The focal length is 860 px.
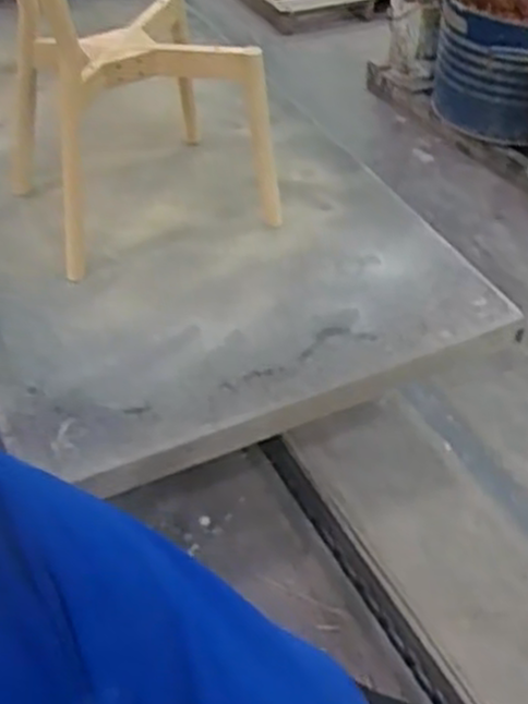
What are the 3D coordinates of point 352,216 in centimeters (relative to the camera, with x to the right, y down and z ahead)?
(20.5, -31.3, 196.1)

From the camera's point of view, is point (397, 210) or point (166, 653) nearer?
point (166, 653)

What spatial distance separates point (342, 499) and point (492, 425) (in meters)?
0.405

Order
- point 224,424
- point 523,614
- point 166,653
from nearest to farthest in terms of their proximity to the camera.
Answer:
1. point 166,653
2. point 224,424
3. point 523,614

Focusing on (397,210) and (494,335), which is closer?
(494,335)

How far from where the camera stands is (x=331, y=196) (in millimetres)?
2037

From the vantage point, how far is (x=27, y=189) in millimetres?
1978

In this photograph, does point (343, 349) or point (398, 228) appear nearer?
point (343, 349)

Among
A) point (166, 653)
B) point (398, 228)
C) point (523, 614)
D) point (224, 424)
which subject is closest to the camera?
point (166, 653)

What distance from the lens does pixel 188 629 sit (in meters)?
0.328

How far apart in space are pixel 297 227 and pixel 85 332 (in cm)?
55.7

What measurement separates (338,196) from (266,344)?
55.8 centimetres

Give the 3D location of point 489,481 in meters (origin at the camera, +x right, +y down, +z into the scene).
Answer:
(0.499, 0.286, 1.902)

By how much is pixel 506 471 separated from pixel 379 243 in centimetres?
58.6

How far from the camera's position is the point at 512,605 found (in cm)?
171.9

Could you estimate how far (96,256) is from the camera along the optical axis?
1.805 metres

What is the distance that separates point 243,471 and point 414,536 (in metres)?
0.385

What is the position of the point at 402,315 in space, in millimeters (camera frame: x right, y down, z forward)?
(277, -73, 1712)

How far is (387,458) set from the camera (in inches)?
76.52

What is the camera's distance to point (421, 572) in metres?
1.774

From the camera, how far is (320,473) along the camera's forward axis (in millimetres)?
1962

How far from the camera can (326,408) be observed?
63.12 inches

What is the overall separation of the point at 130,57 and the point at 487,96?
4.643ft
